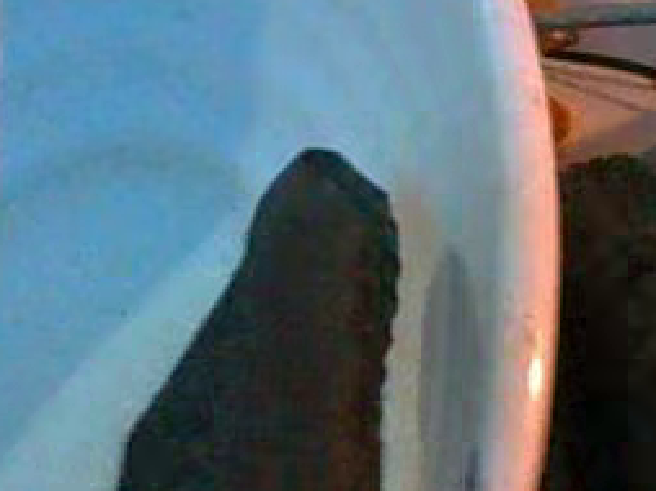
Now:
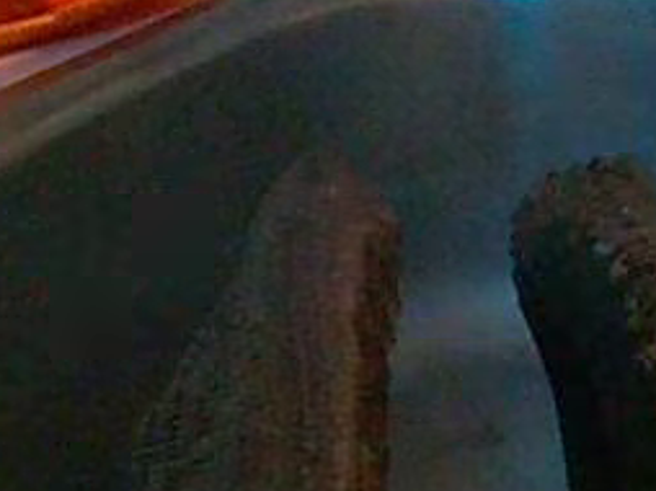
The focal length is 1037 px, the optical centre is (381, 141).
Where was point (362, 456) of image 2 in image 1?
on the gripper
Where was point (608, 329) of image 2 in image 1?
on the gripper
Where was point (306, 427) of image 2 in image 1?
on the gripper
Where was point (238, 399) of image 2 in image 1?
on the gripper
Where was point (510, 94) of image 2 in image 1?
out of view
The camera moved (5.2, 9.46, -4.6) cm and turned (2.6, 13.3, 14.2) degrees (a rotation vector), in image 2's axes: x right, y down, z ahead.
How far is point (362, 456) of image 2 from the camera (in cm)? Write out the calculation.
In image 1: it moves with the camera, so can't triangulate
Depth ≈ 6.4 cm
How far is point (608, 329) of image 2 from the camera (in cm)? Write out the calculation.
In image 1: it moves with the camera, so can't triangulate
Depth ≈ 7.7 cm
